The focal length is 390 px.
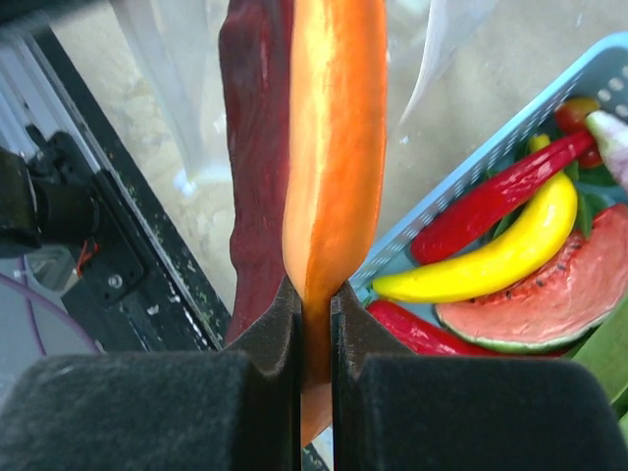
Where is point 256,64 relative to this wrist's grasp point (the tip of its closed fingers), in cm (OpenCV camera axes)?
(-2.4, -8.6, 0.3)

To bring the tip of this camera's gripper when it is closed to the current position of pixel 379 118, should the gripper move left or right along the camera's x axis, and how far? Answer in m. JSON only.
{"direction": "right", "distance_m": 0.019}

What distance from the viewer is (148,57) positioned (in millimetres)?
402

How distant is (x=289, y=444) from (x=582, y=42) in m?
0.346

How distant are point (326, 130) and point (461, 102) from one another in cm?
24.2

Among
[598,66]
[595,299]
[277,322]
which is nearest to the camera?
[277,322]

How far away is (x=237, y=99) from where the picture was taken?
0.537 feet

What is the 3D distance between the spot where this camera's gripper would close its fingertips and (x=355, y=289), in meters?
0.158

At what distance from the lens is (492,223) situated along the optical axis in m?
0.263

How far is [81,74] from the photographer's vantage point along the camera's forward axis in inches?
16.99

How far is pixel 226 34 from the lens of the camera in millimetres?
166

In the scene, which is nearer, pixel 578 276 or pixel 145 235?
pixel 578 276

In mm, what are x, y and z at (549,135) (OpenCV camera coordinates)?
(167, -76, 277)

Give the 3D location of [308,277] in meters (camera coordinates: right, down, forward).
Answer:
(-0.004, 0.011, 0.116)

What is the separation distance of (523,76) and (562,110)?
0.169 feet

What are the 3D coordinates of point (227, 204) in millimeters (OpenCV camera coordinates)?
(-90, -35, 373)

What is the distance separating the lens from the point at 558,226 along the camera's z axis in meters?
0.252

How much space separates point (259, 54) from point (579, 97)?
0.226m

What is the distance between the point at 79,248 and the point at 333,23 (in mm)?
405

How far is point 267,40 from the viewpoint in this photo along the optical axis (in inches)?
5.80

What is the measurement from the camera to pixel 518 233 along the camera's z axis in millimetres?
261

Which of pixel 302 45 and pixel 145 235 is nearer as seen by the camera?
pixel 302 45

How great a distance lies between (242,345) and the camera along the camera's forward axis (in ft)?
0.266

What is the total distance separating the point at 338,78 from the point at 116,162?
1.280 ft

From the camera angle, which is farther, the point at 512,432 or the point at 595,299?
the point at 595,299

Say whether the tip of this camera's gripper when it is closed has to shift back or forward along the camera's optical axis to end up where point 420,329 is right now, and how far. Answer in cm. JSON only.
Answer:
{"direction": "forward", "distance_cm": 13.0}

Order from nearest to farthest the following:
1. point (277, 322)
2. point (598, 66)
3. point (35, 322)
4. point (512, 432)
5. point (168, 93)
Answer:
1. point (512, 432)
2. point (277, 322)
3. point (598, 66)
4. point (168, 93)
5. point (35, 322)
